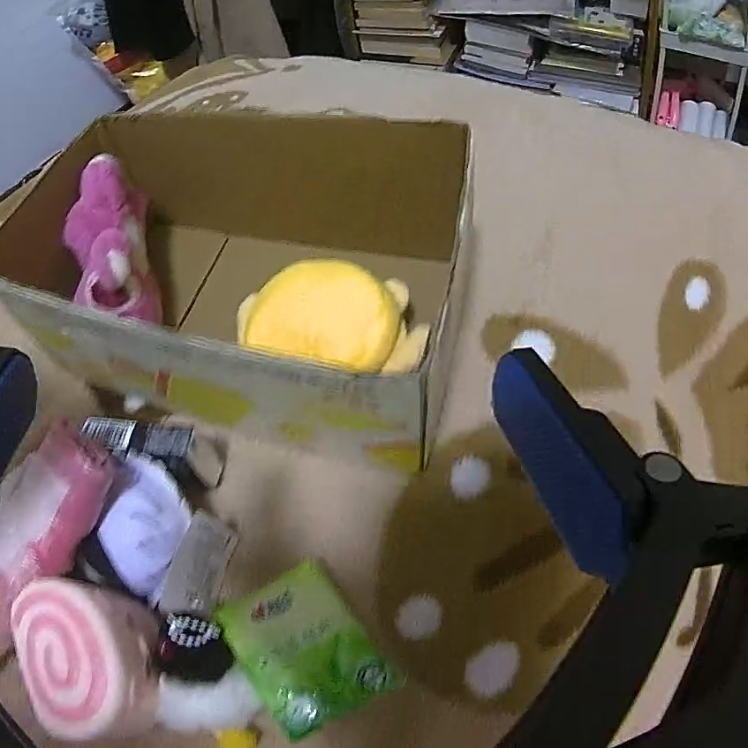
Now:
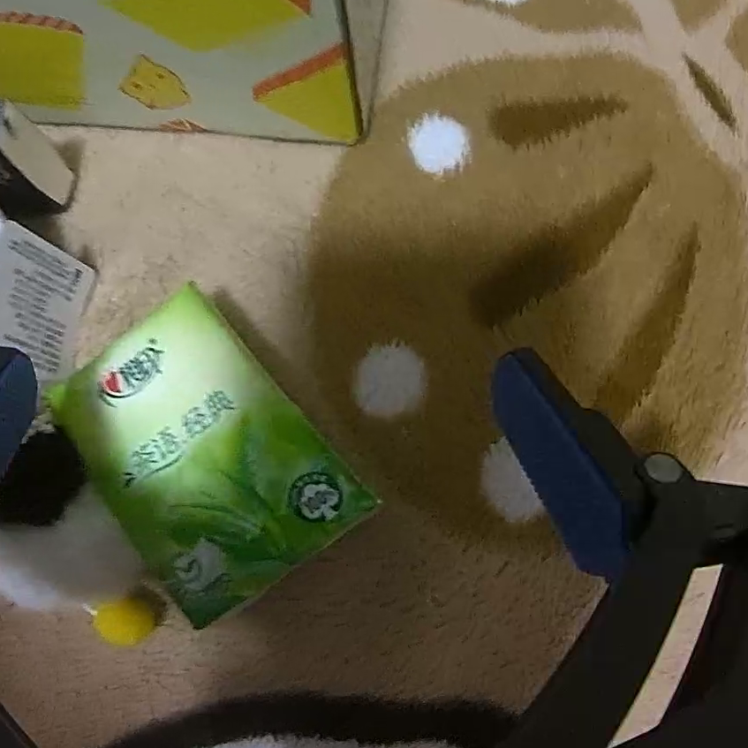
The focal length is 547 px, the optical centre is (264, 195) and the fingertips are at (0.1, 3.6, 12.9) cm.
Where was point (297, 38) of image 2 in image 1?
[394, 434]
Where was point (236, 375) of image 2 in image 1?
[335, 612]
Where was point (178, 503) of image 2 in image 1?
[293, 677]
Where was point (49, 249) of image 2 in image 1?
[215, 525]
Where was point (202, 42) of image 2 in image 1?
[336, 425]
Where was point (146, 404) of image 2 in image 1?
[280, 624]
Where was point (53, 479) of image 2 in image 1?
[212, 660]
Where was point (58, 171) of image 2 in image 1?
[214, 464]
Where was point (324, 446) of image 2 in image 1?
[378, 650]
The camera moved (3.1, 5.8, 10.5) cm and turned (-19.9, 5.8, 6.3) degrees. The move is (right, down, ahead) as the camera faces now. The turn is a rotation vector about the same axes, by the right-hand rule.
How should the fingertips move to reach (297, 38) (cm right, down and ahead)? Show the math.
In image 1: (394, 434)
Lens distortion: too large to triangulate
Depth by eye ≈ 13.4 cm
Right of the camera ≈ 0.8 cm
Down from the camera ≈ -4.0 cm
From the fingertips = (right, down, depth) - fingertips = (0.8, -4.0, 13.4) - (0.1, 3.6, 12.9) = (0.7, -7.6, 0.5) cm
Between the fingers? no
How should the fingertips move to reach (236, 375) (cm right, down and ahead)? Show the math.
In image 1: (335, 612)
Lens distortion: too large to triangulate
Depth by eye ≈ 12.4 cm
Right of the camera = (x - centre x) · depth / focal length = (236 - 264) · 12.4 / 547 = -0.6 cm
Down from the camera = (y - centre y) · depth / focal length = (375 - 195) · 12.4 / 547 = 4.1 cm
From the fingertips = (right, down, depth) - fingertips = (-0.6, 4.1, 12.4) - (0.1, 3.6, 12.9) = (-0.7, 0.5, -0.5) cm
Between the fingers? yes
